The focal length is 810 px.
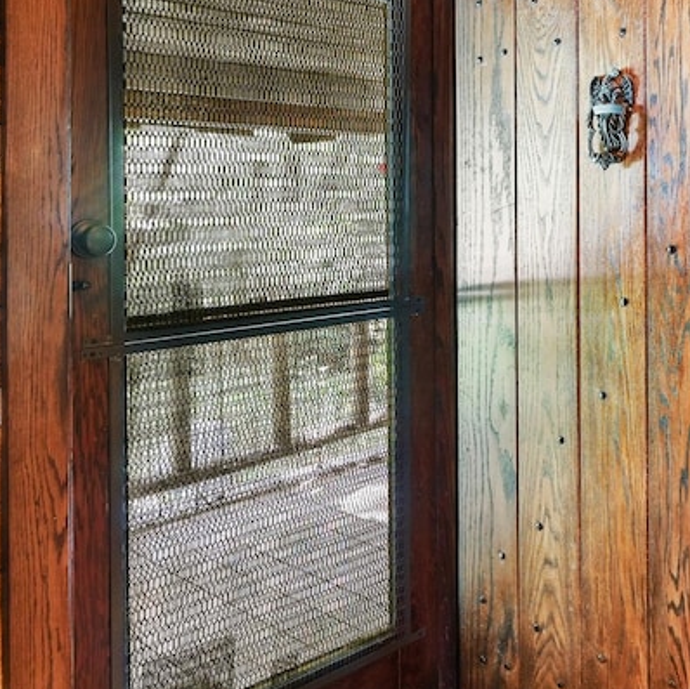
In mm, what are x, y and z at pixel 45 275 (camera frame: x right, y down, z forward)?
(-484, -113, 1314)

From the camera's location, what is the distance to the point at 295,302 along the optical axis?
5.72 ft

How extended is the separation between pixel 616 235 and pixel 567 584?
30.1 inches

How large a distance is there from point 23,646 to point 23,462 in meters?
0.29

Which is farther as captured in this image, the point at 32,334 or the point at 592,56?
the point at 592,56

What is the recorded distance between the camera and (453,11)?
1897 millimetres

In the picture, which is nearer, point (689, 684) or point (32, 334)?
point (32, 334)

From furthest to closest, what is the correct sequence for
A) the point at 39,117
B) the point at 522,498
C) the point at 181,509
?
the point at 522,498
the point at 181,509
the point at 39,117

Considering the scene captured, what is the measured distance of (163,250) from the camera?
152 centimetres

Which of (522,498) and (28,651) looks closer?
(28,651)

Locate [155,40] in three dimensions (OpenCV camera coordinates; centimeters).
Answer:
(-35, -56, 147)

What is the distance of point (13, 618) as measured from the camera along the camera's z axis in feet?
4.40

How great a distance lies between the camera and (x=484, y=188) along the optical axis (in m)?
1.88

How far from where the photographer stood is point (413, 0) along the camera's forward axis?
1.86 m

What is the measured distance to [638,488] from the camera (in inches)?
67.2

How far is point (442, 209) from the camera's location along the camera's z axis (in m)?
1.96

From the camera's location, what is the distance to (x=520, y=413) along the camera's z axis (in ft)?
6.17

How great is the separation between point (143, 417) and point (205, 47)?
72 cm

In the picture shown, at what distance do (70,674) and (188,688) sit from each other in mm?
315

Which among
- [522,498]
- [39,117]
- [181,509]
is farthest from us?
[522,498]

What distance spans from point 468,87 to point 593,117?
1.12ft

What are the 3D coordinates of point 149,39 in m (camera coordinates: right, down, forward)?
(-0.36, -0.56, 1.46)

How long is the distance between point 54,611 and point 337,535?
0.68 m
